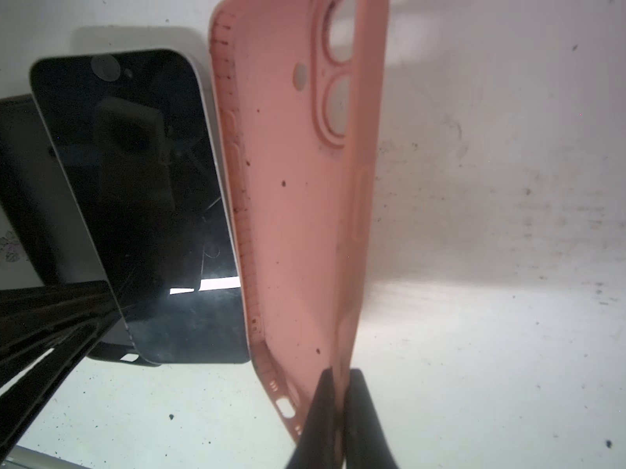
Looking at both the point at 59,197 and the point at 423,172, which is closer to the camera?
the point at 423,172

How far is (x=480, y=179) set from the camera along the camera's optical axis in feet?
0.305

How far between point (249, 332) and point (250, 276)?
0.030 m

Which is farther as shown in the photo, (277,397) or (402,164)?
(277,397)

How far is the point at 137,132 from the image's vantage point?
0.403ft

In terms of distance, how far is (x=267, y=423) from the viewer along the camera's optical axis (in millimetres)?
182

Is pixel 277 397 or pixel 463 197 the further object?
pixel 277 397

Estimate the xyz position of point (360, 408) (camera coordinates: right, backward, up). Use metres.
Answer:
(0.013, -0.068, -0.042)

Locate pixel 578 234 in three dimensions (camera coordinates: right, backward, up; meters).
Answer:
(0.099, -0.089, 0.000)

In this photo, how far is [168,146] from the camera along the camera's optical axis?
0.399ft

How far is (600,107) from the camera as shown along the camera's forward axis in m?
0.075

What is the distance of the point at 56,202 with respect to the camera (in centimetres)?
16.0

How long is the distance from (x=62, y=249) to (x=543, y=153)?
0.811 ft

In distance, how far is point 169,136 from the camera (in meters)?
0.120

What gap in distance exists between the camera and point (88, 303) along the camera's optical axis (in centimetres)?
14.6

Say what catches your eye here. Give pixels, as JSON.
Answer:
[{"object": "empty pink phone case", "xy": [295, 204]}]

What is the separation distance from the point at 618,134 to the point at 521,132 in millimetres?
29

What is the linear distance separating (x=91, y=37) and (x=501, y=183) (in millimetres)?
176
